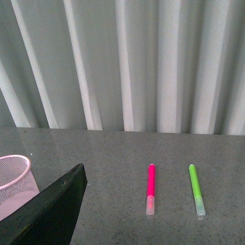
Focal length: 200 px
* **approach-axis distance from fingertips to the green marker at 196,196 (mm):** 208
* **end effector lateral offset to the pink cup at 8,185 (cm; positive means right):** -22
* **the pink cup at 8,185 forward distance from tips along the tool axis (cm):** 14
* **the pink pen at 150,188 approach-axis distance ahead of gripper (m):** 0.23
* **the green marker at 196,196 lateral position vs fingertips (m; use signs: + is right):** +0.09
